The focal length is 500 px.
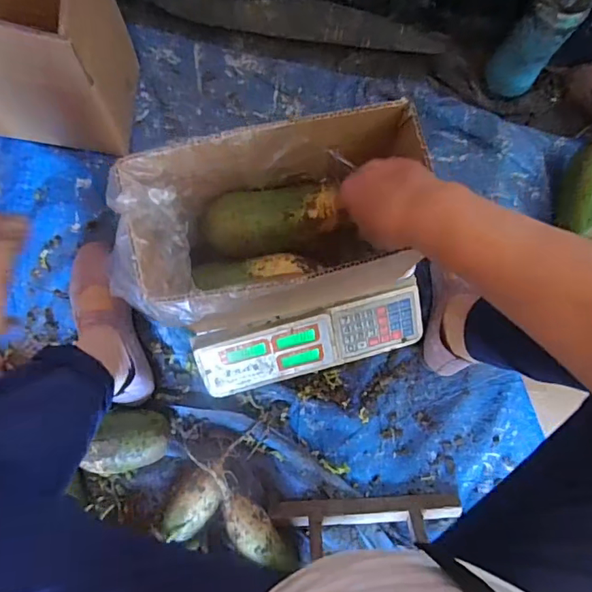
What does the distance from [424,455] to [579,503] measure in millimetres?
353

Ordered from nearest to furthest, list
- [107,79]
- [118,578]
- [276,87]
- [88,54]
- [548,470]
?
1. [118,578]
2. [548,470]
3. [88,54]
4. [107,79]
5. [276,87]

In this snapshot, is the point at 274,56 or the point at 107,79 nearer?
the point at 107,79

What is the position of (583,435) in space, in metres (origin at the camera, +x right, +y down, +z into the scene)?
(0.224, 0.111, 0.378)

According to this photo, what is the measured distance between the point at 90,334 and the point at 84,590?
0.365 m

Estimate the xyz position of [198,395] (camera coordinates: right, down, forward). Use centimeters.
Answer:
(-14.6, 15.3, 72.9)

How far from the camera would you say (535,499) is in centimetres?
39.6

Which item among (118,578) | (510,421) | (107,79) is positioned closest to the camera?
(118,578)

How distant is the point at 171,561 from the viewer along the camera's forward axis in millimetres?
388

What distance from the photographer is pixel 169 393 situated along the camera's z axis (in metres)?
0.725

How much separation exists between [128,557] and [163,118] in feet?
2.026

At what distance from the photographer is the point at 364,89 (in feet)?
2.546

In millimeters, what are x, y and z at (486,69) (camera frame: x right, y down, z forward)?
(266, -312, 721)

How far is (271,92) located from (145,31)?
0.209m

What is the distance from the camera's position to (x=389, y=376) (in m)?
0.727

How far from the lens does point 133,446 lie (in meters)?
0.640

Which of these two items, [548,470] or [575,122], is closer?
[548,470]

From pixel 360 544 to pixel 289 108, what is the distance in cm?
65.5

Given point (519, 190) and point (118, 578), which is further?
point (519, 190)

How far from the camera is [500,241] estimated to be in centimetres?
31.1

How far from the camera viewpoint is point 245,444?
0.702m

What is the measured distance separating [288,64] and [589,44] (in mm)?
415

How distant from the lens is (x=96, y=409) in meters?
0.522
